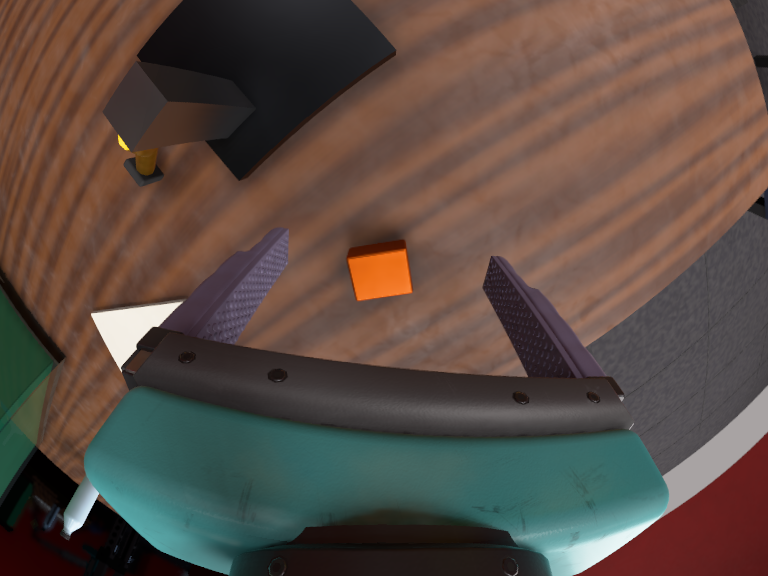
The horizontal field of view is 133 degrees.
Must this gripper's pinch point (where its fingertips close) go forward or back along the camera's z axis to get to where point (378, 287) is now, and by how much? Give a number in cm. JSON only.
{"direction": "forward", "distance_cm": 12.2}

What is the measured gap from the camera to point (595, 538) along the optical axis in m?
0.042

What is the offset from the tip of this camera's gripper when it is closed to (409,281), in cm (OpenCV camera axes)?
(2.2, 1.2, 11.9)

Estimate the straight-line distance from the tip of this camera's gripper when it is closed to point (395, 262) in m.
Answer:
0.110

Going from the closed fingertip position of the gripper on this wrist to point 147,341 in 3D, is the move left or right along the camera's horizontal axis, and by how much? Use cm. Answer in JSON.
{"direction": "left", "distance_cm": 7.7}

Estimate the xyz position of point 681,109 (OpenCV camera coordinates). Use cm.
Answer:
(36.8, -22.1, 24.8)

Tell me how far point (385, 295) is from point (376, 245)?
0.051 metres

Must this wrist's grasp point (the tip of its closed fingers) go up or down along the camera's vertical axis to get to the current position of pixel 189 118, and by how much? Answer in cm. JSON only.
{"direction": "up", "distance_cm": 9.4}

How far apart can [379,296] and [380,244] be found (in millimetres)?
52

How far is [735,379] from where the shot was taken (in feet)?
5.571

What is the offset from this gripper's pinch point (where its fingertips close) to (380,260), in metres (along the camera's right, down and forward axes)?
(-0.007, -0.008, 0.109)

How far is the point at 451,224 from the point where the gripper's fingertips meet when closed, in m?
0.146

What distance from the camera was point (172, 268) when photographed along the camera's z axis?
1.162ft

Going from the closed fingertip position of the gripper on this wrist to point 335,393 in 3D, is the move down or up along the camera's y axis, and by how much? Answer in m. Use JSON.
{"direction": "down", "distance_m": 0.042}

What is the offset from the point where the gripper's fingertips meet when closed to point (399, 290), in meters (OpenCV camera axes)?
(0.012, 0.021, 0.123)

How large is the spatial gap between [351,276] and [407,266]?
56mm

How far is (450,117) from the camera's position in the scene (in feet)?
0.922

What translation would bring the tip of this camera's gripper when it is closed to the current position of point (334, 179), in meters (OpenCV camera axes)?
(-0.052, -0.088, 0.103)

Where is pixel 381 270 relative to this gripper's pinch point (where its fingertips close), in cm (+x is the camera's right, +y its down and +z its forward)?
(-0.6, 0.2, 11.4)

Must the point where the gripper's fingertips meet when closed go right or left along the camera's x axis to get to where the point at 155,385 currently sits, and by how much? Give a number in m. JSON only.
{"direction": "left", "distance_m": 0.055}
